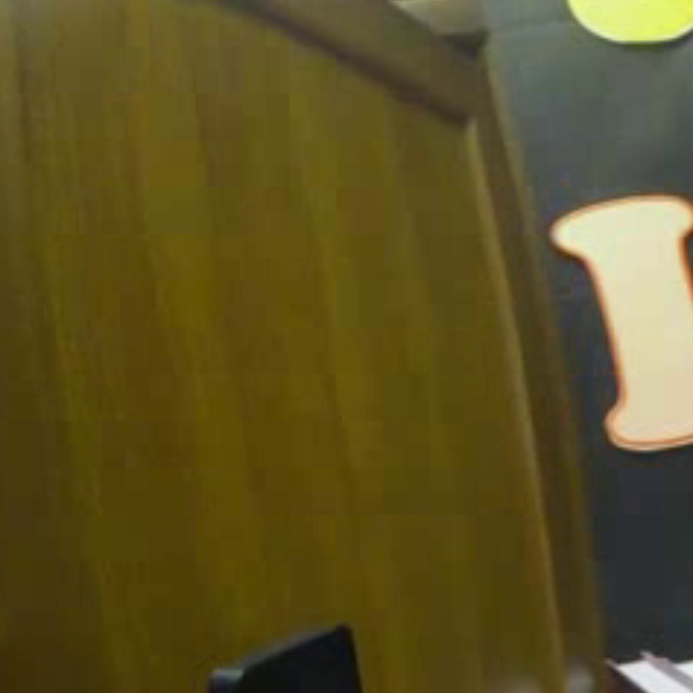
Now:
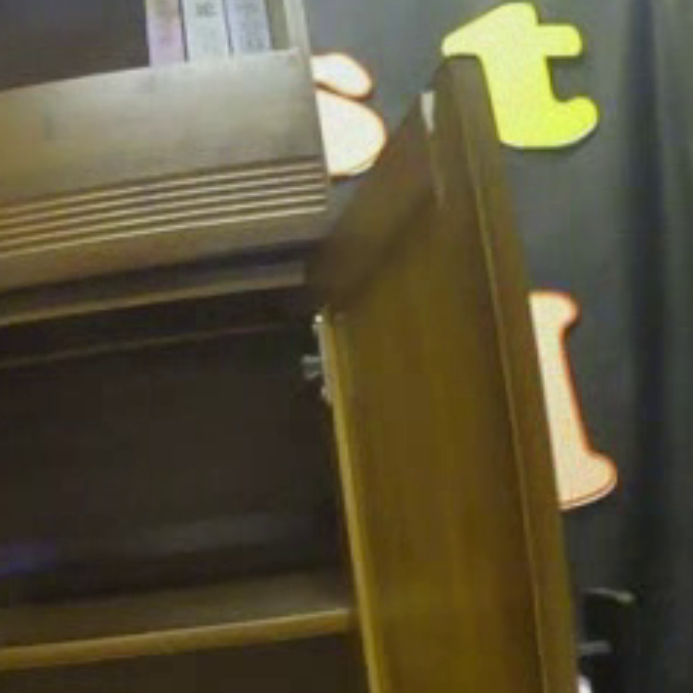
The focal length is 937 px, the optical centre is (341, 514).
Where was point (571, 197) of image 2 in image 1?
[678, 96]
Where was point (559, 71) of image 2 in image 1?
out of view
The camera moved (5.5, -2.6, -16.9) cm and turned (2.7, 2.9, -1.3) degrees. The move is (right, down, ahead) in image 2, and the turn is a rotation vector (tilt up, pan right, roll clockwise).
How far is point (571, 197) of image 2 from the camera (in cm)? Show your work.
Match in image 1: (678, 96)
Lens distortion: too large to triangulate
Depth ≈ 121.4 cm
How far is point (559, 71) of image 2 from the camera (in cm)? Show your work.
Match in image 1: out of view, so can't triangulate
Depth ≈ 121.9 cm
